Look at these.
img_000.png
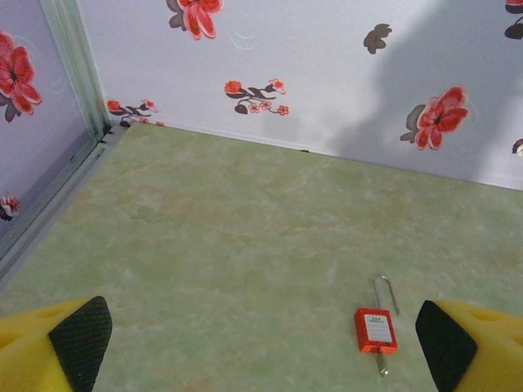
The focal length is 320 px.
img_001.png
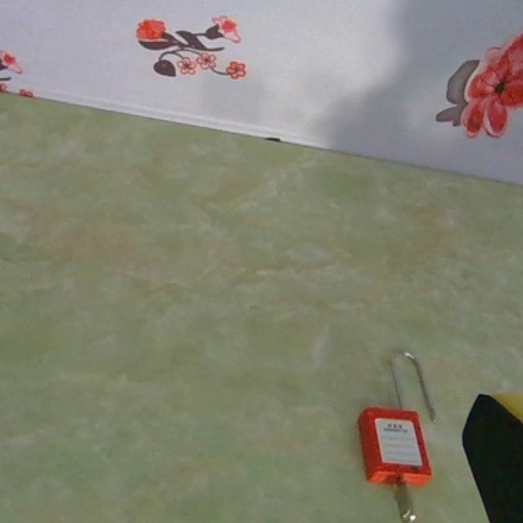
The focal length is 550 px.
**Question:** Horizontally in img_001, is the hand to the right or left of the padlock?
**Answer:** left

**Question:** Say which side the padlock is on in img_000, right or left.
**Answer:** right

